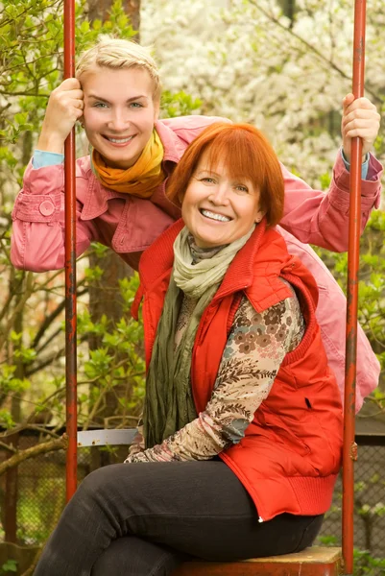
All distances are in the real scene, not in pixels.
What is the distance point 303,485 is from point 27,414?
354 inches

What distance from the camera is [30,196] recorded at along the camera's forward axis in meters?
4.91

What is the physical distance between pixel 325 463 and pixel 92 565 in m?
0.71

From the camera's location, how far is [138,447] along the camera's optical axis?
16.1 feet

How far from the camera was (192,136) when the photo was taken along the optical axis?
5352 millimetres

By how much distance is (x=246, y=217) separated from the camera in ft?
15.3

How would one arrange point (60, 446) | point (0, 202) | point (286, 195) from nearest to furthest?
point (286, 195) → point (60, 446) → point (0, 202)

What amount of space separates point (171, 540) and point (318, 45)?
9.96m

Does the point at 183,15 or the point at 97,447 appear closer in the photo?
the point at 97,447

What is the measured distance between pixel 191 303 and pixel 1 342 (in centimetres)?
434

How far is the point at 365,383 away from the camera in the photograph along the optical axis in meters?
5.27

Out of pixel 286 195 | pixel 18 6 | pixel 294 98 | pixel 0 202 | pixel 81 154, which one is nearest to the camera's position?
pixel 286 195

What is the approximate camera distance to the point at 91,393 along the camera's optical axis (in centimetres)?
863

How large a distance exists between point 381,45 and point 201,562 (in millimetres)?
9621

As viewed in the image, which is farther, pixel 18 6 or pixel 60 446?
pixel 60 446

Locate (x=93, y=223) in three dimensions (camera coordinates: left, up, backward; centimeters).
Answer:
(31, 20, -544)

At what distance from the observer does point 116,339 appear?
8067mm

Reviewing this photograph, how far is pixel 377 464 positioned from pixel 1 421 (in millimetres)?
2095

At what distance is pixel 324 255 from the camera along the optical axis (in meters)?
11.2

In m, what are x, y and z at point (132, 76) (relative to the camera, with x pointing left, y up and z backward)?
(0.18, 0.62, -5.03)

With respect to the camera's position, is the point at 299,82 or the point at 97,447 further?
the point at 299,82

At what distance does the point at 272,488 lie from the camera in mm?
4300

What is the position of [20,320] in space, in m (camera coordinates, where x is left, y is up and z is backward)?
(1.06, -0.20, -10.63)
